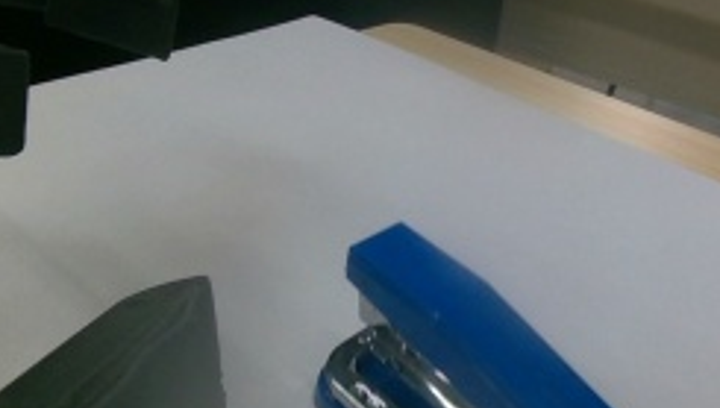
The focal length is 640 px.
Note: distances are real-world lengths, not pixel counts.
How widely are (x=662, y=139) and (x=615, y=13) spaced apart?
1.141 metres

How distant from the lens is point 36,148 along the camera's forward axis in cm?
39.1

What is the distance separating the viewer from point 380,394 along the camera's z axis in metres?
0.203

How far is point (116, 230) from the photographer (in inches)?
12.54

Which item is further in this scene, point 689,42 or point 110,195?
point 689,42

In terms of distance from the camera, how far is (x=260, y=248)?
30.2cm

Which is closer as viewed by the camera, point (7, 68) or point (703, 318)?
point (7, 68)

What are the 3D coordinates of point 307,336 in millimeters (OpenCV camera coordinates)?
(-20, 52, 251)

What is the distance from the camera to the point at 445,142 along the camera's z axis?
0.383 metres

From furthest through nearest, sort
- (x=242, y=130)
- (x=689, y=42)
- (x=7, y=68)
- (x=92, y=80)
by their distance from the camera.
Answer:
(x=689, y=42) → (x=92, y=80) → (x=242, y=130) → (x=7, y=68)

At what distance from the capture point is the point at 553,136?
0.386 m

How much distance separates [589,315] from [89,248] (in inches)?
8.77

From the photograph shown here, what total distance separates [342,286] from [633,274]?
130 mm

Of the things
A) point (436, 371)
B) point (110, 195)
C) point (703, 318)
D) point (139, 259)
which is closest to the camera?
point (436, 371)

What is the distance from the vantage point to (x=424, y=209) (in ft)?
1.060

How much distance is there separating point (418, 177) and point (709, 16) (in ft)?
4.002

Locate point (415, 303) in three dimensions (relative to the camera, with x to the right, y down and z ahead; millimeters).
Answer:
(16, 29, 184)

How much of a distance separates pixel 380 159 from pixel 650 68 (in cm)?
126.7

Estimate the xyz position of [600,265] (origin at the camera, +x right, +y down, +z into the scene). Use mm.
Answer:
(110, 28, 279)

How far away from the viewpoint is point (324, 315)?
0.854 ft

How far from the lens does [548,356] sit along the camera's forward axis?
0.171 m

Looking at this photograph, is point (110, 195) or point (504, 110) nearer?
point (110, 195)

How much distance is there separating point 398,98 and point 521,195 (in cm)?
13.9
